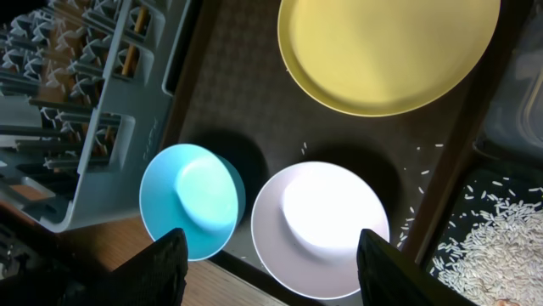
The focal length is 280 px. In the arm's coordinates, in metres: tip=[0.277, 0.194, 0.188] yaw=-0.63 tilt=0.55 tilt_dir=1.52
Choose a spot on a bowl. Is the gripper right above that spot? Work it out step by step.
Bowl: pixel (317, 204)
Where the gripper would land: (330, 192)
Gap right in the image ≈ -0.012 m
Gap up in the image ≈ -0.012 m
Image right, in the arm's axes = (cos(yaw), sin(yaw)) = (cos(-0.63), sin(-0.63)) = (0.808, -0.589)
Image up, in the arm's axes = (-sin(yaw), cos(yaw)) = (0.589, 0.808)
Move = gap right · image right + gap up · image up = -0.012 · (0.808, -0.589) + (-0.012) · (0.589, 0.808) = (-0.017, -0.003) m
New position = tip + move = (0.277, 0.194) + (-0.017, -0.003) = (0.260, 0.191) m
Distance to move = √((-0.017)² + (-0.003)²) = 0.017 m
Lined up (within 0.02 m)? 0.017 < 0.02, so yes
